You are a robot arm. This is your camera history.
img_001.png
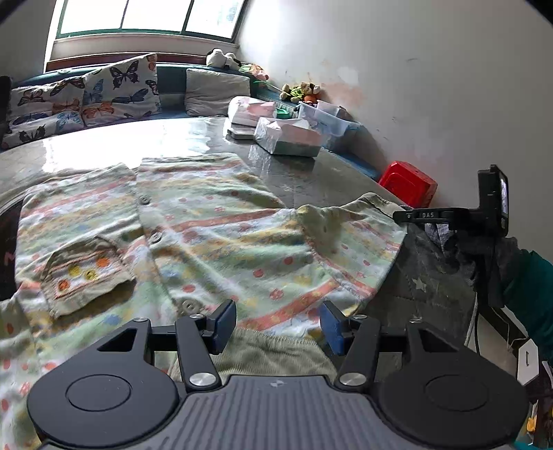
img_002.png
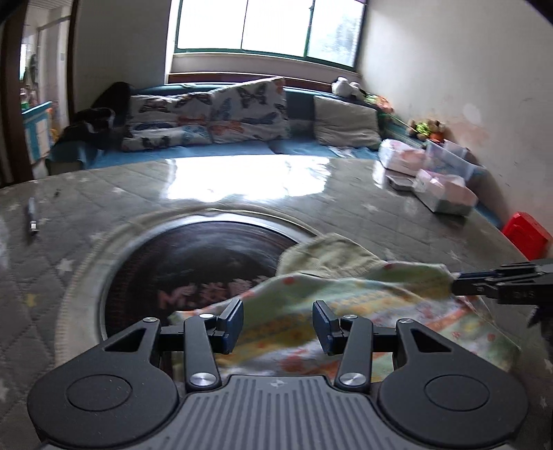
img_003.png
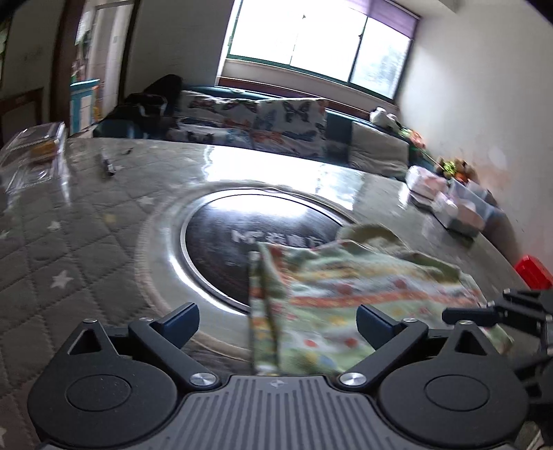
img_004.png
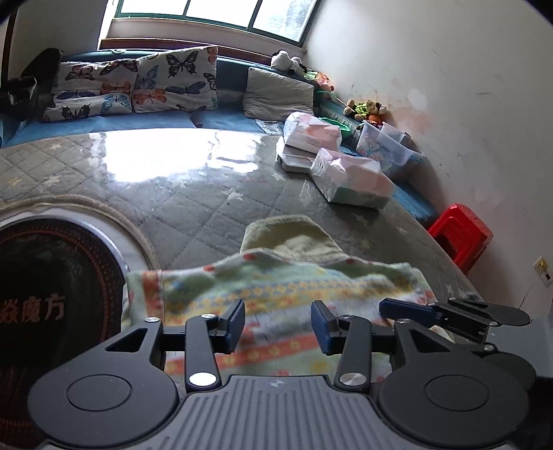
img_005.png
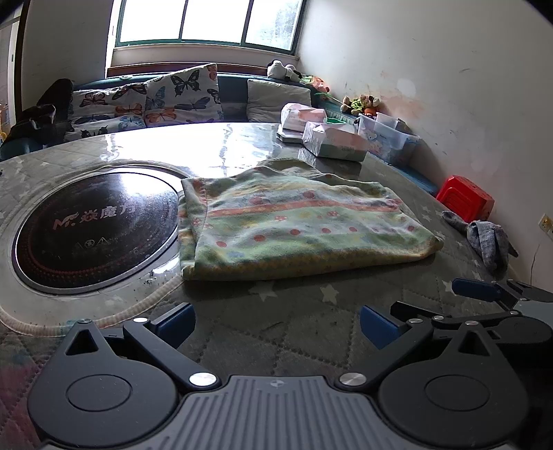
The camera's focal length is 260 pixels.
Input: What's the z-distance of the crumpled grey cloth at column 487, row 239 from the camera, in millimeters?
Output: 315 mm.
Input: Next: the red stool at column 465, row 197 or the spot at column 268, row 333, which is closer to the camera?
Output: The spot at column 268, row 333.
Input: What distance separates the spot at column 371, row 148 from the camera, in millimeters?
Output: 1673 mm.
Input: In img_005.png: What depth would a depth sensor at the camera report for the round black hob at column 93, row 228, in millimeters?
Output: 229 mm.
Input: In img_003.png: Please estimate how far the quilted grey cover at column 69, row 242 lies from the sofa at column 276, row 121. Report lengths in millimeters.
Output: 1782 mm.
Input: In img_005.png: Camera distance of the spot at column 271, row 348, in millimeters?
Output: 175 mm.
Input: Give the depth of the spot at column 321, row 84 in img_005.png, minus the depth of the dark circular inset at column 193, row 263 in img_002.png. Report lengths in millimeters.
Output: 1885 mm.
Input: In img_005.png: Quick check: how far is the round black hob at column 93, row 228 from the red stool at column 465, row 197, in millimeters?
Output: 1522 mm.
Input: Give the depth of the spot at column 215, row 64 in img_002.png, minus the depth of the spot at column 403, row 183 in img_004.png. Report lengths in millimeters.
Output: 386 mm.
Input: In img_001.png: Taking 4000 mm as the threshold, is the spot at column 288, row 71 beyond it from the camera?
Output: No.
